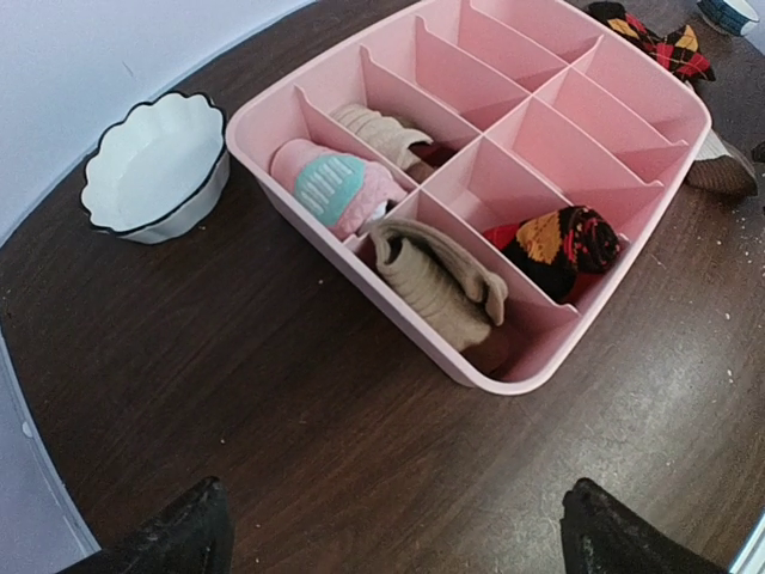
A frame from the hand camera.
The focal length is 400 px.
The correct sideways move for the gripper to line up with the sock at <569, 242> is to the right.
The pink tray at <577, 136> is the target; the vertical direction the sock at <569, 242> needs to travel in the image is up.
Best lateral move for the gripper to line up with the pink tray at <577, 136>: right.
